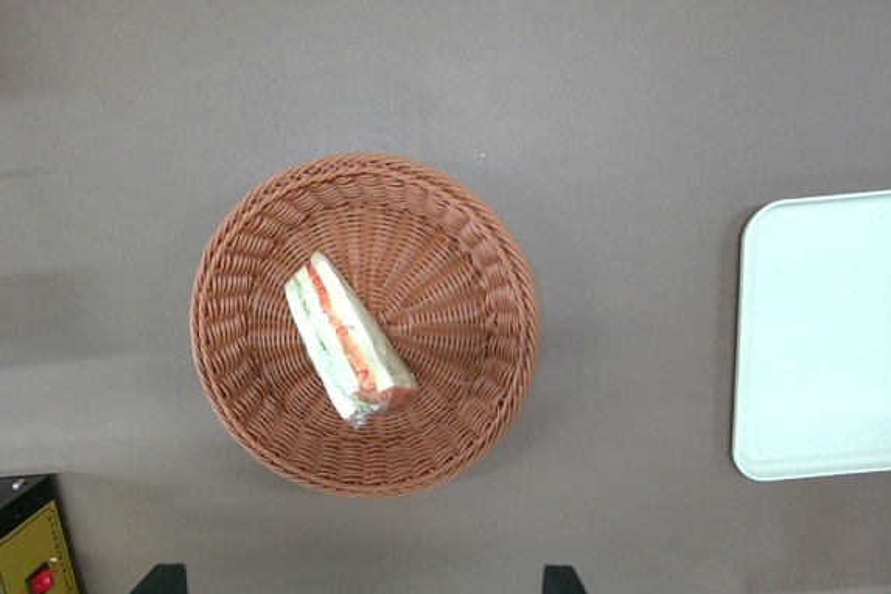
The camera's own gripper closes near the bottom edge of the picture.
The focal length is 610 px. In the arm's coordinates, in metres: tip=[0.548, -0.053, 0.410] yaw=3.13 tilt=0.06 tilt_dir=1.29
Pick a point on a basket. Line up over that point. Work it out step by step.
Basket: pixel (426, 255)
Where the gripper would land: (405, 341)
Offset right in the picture ≈ 0.019 m
Offset up in the picture ≈ 0.076 m
Picture right, in the arm's axes = (cos(yaw), sin(yaw)) = (cos(3.13), sin(3.13)) = (-1.000, 0.012)
Picture up, in the arm's axes = (-sin(yaw), cos(yaw)) = (-0.012, -1.000)
Move = offset right × picture right + offset up × picture up = 0.019 × (-1.000, 0.012) + 0.076 × (-0.012, -1.000) = (-0.020, -0.076) m
Target = tip + move = (0.548, -0.053) + (-0.020, -0.076) = (0.528, -0.129) m
Length of the move = √((-0.020)² + (-0.076)²) = 0.079 m
Lined up before moving (within 0.02 m)? 0.079 ≥ 0.02, so no
